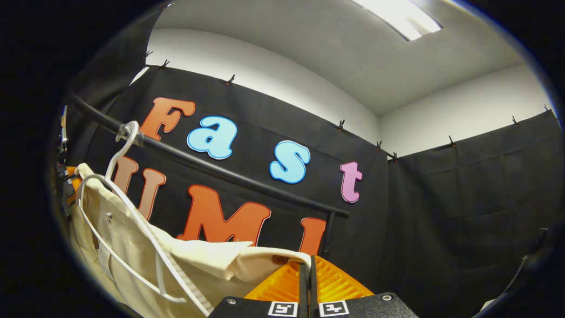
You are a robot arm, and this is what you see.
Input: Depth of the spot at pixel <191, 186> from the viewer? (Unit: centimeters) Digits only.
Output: 71
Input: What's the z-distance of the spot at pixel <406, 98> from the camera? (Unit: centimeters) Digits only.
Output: 209
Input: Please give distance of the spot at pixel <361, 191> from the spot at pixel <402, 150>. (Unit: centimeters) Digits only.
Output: 146
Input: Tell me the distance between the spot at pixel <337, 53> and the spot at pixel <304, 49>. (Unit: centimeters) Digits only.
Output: 44
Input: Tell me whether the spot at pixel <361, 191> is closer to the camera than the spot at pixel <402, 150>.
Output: Yes
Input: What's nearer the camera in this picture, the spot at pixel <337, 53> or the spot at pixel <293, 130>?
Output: spot at pixel <293, 130>
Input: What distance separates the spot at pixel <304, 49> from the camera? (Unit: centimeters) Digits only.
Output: 191
